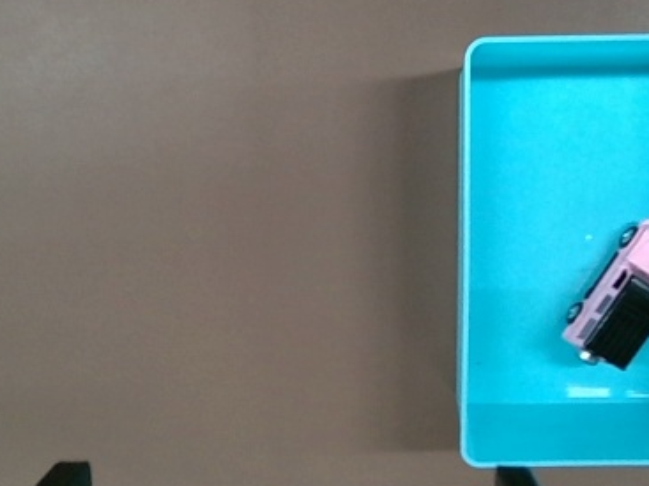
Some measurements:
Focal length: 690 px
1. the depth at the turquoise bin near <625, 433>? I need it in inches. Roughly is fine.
Approx. 21 in.
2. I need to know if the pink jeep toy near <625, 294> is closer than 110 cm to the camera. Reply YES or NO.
YES.
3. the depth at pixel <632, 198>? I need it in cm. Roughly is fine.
Approx. 55 cm.
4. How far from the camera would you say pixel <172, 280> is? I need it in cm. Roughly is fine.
Approx. 58 cm.
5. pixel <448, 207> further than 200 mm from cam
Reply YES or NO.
YES.
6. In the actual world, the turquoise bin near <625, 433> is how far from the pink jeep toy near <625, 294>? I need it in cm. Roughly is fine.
Approx. 12 cm.
